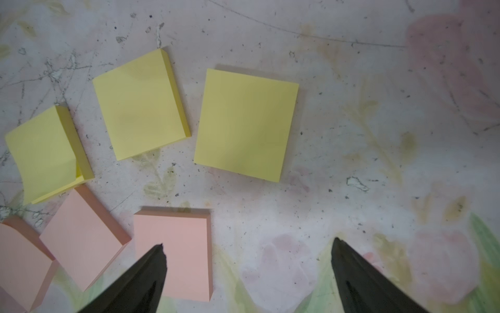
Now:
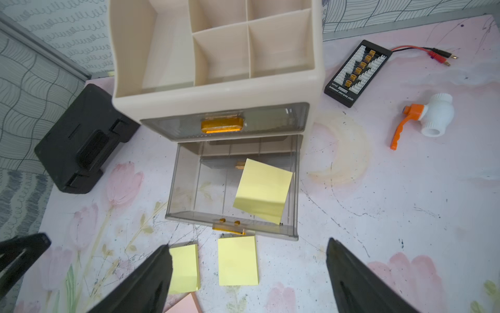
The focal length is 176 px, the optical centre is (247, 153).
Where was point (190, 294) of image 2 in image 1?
[73, 190]
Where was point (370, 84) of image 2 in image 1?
out of view
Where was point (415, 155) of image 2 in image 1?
out of view
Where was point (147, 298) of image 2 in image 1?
on the gripper
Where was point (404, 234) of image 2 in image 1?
out of view
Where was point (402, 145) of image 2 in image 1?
out of view
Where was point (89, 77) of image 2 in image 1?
out of view
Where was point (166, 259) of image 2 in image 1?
on the gripper
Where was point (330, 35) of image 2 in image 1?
out of view
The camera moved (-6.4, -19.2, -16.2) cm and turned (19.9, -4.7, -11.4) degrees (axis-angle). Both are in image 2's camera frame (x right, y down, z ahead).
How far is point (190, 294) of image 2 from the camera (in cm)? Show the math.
Match in image 1: (73, 190)
Lens distortion: small, but non-square pixels can throw off triangulation
Estimated depth: about 34.0 cm
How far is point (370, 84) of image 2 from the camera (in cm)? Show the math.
Match in image 1: out of view, so can't triangulate
Estimated depth: about 38.5 cm
